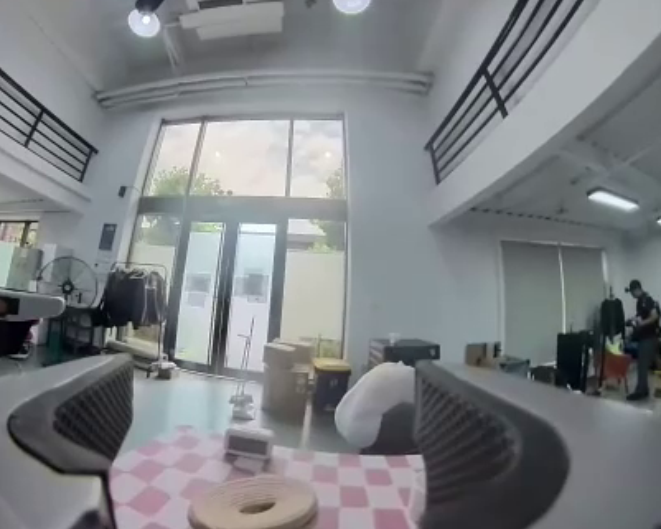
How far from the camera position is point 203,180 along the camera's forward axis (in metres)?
3.62

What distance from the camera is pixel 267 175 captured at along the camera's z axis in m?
3.76

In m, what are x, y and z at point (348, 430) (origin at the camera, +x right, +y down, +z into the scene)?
(0.167, 1.116, 1.560)

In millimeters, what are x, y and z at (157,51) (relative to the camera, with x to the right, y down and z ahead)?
(-3186, -4285, 3084)

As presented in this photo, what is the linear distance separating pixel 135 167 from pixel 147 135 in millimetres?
687

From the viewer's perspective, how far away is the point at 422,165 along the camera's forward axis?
12.289ft

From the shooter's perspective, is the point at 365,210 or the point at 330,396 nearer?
the point at 330,396

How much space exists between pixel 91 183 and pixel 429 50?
6281 mm

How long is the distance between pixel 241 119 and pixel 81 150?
3191 millimetres

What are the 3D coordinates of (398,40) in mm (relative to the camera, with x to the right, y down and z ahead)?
(1497, -4013, 3631)

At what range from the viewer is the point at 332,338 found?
346.9 centimetres

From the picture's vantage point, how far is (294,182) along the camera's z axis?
3.78 m

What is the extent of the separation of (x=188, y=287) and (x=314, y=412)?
247.1 centimetres

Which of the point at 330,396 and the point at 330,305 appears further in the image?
the point at 330,305

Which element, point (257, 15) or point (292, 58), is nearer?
point (257, 15)

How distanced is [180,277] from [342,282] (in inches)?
96.43

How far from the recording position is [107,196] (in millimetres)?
3072

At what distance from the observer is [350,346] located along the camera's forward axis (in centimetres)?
324.0

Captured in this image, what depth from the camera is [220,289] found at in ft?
11.09

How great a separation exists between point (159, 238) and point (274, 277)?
207.9cm

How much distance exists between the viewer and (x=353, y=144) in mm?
3690
